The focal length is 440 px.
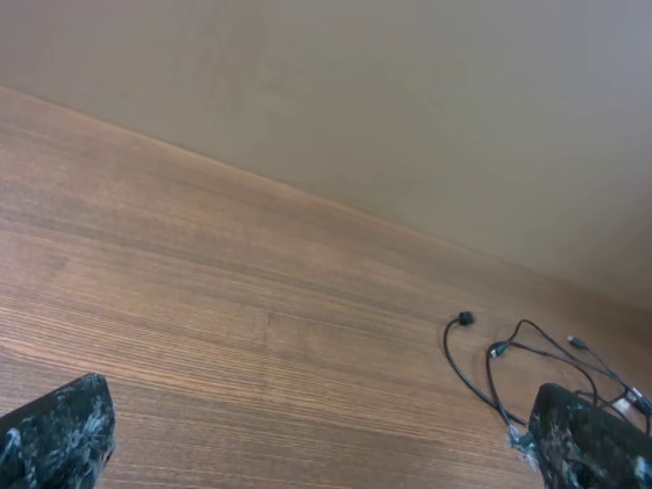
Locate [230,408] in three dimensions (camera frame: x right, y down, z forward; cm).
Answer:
(-6.3, 10.7, 28.8)

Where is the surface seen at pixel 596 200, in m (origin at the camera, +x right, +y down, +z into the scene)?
(0.429, -0.070, 0.693)

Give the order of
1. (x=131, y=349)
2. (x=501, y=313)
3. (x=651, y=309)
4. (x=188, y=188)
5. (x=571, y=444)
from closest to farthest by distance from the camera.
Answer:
1. (x=571, y=444)
2. (x=131, y=349)
3. (x=188, y=188)
4. (x=501, y=313)
5. (x=651, y=309)

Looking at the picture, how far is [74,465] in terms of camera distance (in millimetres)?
83

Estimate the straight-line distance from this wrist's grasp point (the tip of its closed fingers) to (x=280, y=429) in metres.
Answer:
0.217

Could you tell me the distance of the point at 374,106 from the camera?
22.79 inches

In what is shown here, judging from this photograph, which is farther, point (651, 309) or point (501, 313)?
point (651, 309)

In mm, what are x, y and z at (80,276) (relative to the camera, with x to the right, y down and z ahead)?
(-183, 24, 328)

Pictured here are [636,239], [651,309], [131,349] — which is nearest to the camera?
[131,349]

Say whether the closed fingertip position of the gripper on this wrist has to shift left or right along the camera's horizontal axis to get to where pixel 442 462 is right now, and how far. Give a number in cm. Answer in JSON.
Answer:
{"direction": "right", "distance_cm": 8.7}

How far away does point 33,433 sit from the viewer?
0.070 meters

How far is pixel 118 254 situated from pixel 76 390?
0.308 m

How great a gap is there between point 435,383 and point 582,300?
0.475 m

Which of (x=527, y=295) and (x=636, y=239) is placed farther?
(x=636, y=239)

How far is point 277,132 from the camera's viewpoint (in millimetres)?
588

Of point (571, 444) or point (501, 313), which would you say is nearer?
point (571, 444)

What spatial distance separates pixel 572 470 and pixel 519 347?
480 millimetres

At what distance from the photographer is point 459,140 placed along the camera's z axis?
61.7 centimetres

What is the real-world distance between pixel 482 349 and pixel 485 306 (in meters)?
0.103

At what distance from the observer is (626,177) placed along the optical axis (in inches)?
26.57

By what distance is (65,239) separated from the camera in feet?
1.155

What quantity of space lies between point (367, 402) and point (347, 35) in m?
0.417

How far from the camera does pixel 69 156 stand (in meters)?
0.453

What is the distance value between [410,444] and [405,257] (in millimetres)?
297

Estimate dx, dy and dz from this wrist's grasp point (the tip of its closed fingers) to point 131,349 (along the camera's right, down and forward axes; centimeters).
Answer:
(-12.9, 3.6, 19.8)

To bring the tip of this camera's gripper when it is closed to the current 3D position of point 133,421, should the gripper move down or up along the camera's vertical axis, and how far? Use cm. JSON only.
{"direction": "down", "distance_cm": 6.9}

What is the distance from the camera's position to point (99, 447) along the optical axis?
0.298 ft
